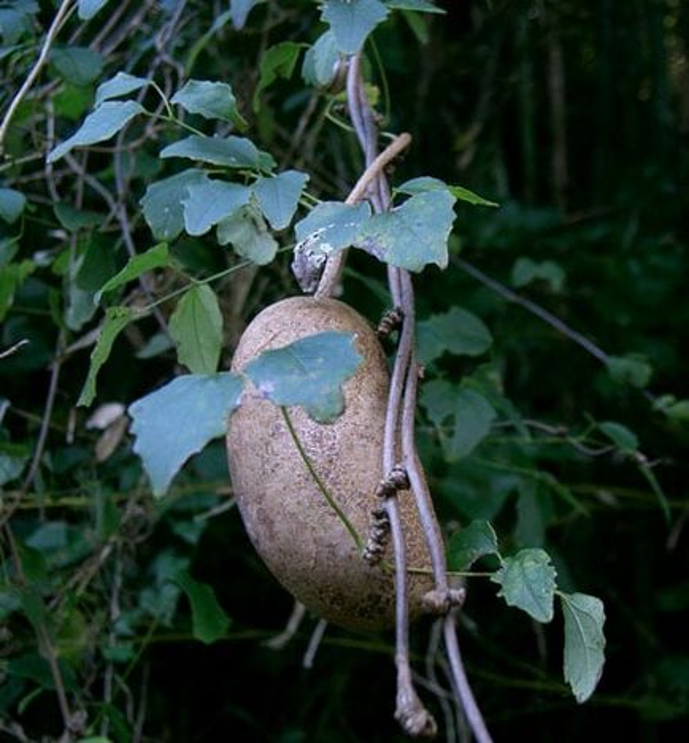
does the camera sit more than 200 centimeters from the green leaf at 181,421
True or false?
false
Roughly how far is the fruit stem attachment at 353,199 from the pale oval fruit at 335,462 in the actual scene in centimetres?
about 11.9 centimeters
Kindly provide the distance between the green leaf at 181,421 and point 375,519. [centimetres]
about 10.8 centimeters
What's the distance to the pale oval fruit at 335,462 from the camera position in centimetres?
about 84.5 centimeters
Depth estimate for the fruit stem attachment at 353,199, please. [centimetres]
about 87.2 centimeters
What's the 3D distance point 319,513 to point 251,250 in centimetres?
about 13.5 centimeters
